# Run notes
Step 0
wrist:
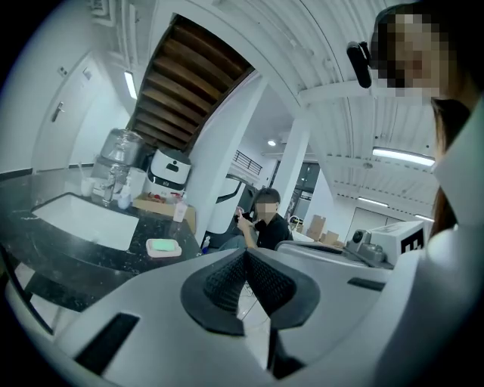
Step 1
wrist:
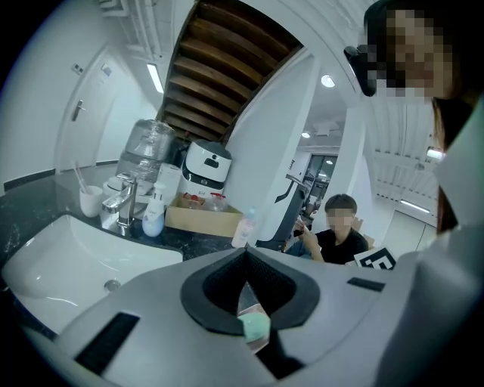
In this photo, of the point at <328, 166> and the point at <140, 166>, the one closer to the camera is the point at <140, 166>.
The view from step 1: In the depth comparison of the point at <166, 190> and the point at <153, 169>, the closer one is the point at <166, 190>.
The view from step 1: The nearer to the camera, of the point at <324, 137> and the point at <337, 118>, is the point at <337, 118>.
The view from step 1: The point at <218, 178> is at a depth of 1.343 m.
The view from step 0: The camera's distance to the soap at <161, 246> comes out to 0.344 m.
